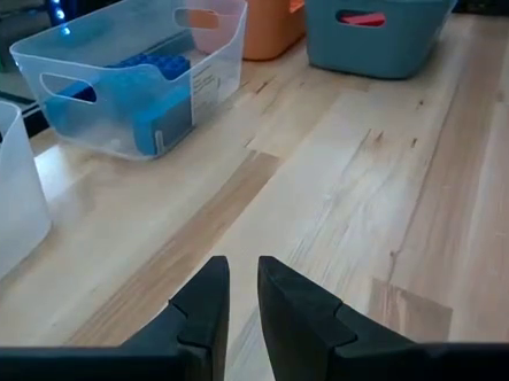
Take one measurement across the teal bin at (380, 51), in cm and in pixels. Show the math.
True size: about 12.5 cm
Edges: (307, 39), (436, 39)
Size in pixels = 436 - 307 = 129 px
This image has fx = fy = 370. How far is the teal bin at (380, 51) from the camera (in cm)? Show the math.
Depth = focal length * true size / size in pixels = 370 * 12.5 / 129 = 35.9 cm
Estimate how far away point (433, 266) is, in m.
0.191
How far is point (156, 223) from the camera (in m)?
0.248
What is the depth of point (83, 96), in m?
0.328
